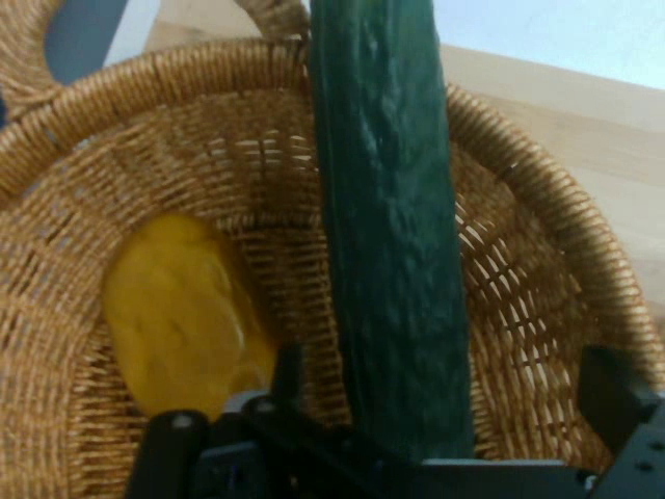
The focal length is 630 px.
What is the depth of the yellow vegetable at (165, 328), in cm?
22.5
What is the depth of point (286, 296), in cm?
27.1
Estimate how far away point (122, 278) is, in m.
0.233
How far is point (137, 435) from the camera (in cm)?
26.8
